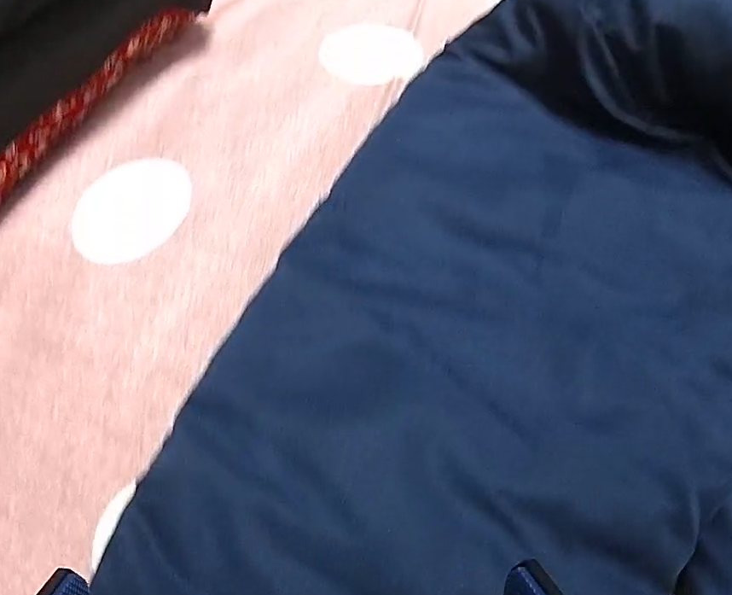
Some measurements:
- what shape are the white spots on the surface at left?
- They look round to oval.
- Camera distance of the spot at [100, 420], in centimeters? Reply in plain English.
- The spot at [100, 420] sits 20.8 cm from the camera.
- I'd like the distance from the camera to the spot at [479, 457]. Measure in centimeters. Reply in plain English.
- The z-distance from the camera to the spot at [479, 457] is 16.3 cm.
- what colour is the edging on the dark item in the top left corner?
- It's red with some lighter flecks.
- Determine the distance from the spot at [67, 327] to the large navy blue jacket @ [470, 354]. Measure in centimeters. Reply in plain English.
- The vector from the spot at [67, 327] to the large navy blue jacket @ [470, 354] has a length of 19.2 cm.
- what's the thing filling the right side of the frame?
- a dark blue padded fabric item
